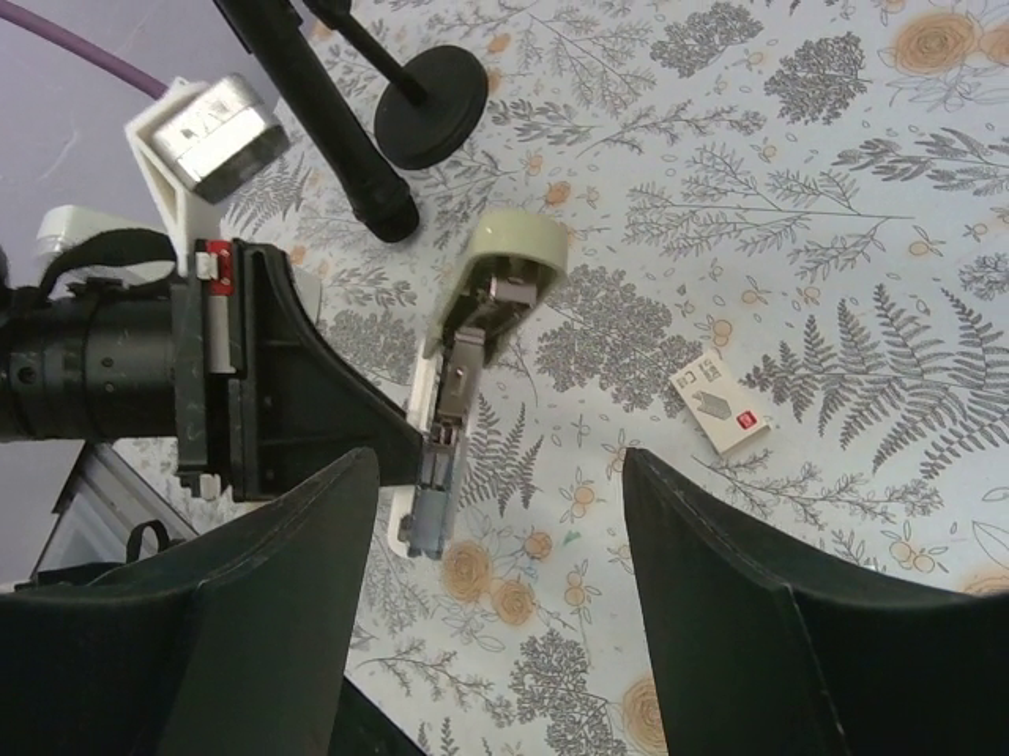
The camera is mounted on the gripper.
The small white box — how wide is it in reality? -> 3 centimeters
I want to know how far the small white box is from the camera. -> 34 centimeters
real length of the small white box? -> 5 centimeters
